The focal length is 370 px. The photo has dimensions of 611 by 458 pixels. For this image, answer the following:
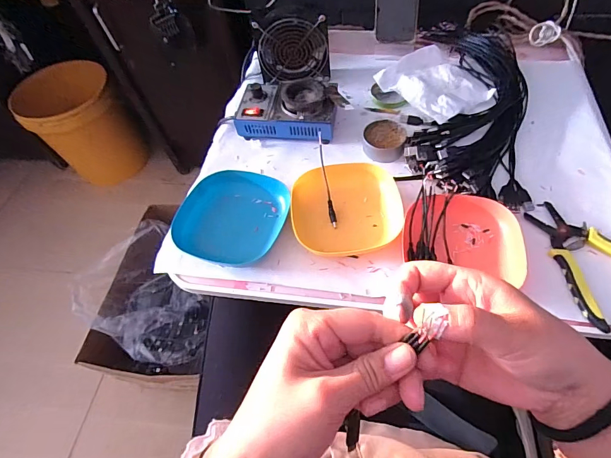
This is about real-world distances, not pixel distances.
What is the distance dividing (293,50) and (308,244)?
0.35 m

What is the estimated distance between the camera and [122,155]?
4.357 feet

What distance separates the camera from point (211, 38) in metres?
0.84

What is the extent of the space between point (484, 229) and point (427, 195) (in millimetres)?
86

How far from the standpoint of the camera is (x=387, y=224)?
47.4 centimetres

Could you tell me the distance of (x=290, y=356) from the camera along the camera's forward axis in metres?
0.20

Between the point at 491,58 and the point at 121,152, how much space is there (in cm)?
118.5

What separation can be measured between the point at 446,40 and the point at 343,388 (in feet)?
2.30

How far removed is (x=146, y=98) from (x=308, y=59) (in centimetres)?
62.2

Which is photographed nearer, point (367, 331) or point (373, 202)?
point (367, 331)

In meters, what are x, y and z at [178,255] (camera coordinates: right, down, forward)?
(-0.160, 0.034, 0.487)

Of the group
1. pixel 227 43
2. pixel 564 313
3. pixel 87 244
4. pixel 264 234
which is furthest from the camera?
pixel 87 244

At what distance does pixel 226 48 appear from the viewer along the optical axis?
87.4 cm

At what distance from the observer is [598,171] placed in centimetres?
48.4

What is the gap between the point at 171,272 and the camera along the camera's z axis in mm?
476

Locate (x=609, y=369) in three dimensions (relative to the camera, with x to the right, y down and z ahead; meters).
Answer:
(0.186, 0.086, 0.210)

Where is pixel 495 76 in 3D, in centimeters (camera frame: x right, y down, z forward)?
(32.2, -25.8, 59.8)

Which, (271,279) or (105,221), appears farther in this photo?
(105,221)

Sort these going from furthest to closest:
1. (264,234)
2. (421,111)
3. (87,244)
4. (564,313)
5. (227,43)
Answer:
1. (87,244)
2. (227,43)
3. (421,111)
4. (264,234)
5. (564,313)

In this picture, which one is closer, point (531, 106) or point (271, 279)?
point (271, 279)

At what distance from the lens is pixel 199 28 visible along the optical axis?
819mm

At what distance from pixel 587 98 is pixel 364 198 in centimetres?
41.7

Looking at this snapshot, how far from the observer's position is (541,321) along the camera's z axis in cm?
20.3
